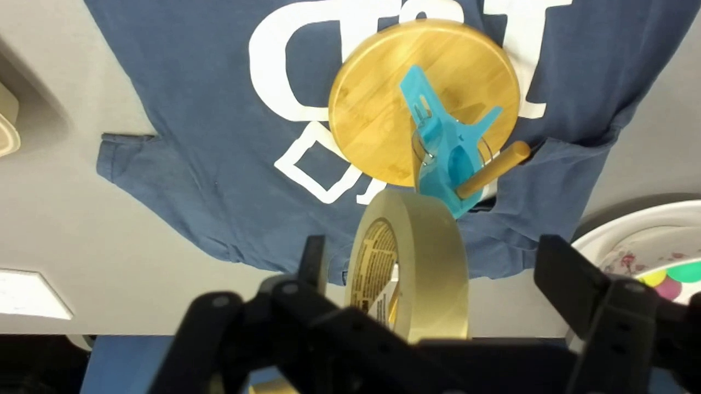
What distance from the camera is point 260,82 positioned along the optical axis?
1.134ft

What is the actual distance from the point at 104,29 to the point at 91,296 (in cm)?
47.3

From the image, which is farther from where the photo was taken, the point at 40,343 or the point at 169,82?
the point at 40,343

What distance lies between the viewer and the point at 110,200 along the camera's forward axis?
472 mm

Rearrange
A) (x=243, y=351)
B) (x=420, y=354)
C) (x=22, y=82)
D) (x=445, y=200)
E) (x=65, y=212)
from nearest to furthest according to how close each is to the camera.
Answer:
(x=420, y=354) → (x=243, y=351) → (x=445, y=200) → (x=22, y=82) → (x=65, y=212)

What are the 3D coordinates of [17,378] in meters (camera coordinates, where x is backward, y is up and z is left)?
(-1.711, -0.768, 1.422)

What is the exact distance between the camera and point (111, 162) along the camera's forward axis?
1.352 feet

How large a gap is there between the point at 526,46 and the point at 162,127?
1.075ft

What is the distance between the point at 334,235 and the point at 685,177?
360 millimetres

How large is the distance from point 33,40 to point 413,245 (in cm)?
37.6

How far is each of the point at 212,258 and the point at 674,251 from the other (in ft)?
1.716

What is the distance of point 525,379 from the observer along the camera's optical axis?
85mm

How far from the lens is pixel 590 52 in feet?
0.996

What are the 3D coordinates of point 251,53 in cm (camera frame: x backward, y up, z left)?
(-32.8, 11.8, 8.2)

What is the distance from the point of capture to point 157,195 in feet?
1.479

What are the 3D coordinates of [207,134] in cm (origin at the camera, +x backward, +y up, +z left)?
(-39.0, 6.2, 14.0)

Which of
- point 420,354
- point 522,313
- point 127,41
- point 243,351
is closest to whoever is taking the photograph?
point 420,354

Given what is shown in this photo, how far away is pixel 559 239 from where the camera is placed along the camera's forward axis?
0.150 meters

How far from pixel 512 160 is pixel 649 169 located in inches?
11.57

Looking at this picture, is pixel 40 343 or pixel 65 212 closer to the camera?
pixel 65 212

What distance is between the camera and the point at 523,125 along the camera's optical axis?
0.345 m

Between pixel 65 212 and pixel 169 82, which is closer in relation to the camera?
pixel 169 82

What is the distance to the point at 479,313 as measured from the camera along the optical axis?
60.7 centimetres
